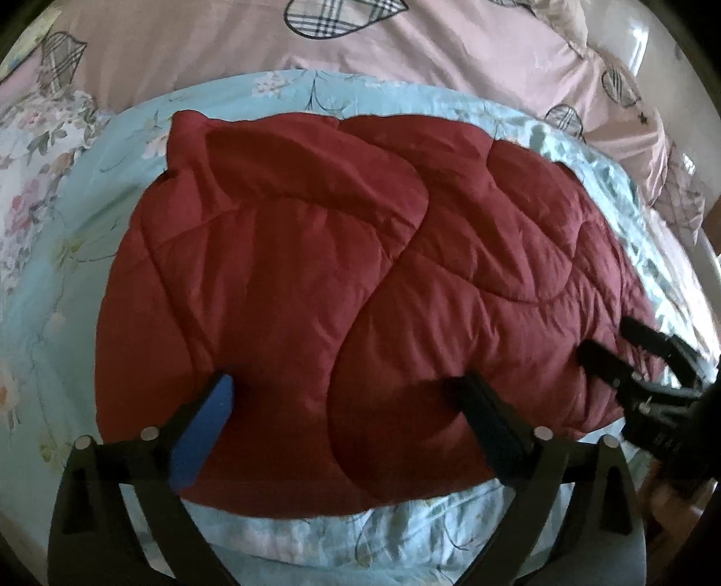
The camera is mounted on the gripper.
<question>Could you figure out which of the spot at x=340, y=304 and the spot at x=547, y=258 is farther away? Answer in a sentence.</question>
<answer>It would be the spot at x=547, y=258.</answer>
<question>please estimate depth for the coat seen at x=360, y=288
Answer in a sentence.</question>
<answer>It's 12.7 centimetres away.</answer>
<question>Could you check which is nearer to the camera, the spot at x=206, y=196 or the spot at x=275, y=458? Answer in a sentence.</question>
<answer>The spot at x=275, y=458 is closest.</answer>
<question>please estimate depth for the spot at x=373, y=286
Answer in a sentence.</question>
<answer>The depth is 12.8 centimetres.</answer>
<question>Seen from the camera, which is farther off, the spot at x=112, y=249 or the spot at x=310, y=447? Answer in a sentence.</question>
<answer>I'd go with the spot at x=112, y=249.</answer>
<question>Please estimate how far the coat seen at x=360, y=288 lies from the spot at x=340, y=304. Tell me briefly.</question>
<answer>Approximately 1.2 centimetres.</answer>
